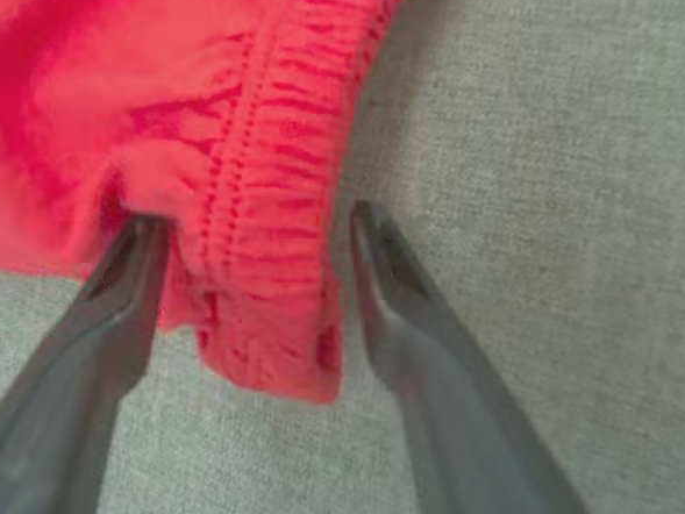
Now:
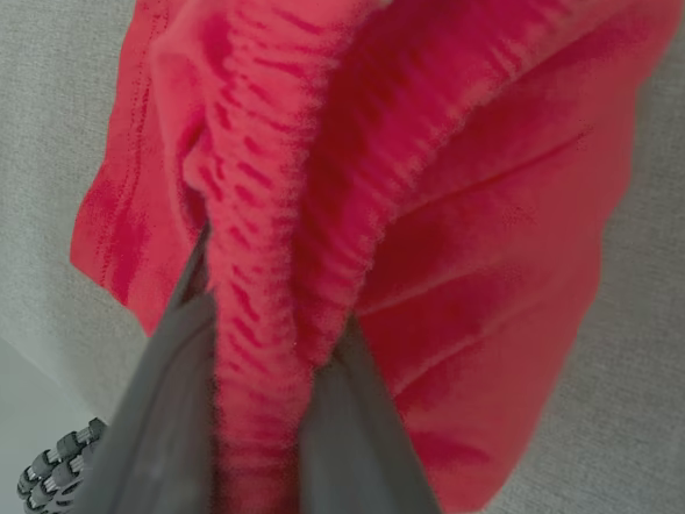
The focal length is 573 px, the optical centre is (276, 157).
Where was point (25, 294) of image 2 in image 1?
out of view
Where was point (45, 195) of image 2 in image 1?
out of view
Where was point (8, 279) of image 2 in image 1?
out of view
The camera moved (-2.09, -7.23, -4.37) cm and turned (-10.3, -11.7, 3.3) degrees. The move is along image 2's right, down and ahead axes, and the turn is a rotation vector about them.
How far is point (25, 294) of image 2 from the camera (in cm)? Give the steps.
Same point in image 1: out of view, so can't triangulate
Depth by eye ≈ 30.2 cm
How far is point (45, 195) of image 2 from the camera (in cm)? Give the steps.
Same point in image 1: out of view, so can't triangulate
Depth by eye ≈ 28.3 cm
